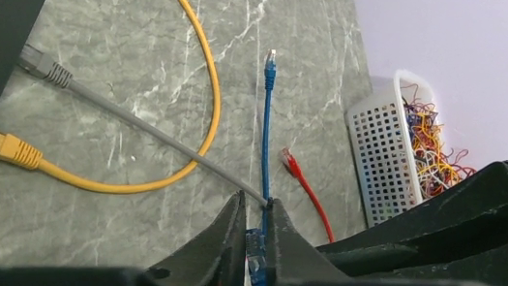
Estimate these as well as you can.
From the jaws, how far left or right is the yellow plug seen at (8, 147)? Answer in metres. A rough figure will do.
My estimate is 0.14 m to the left.
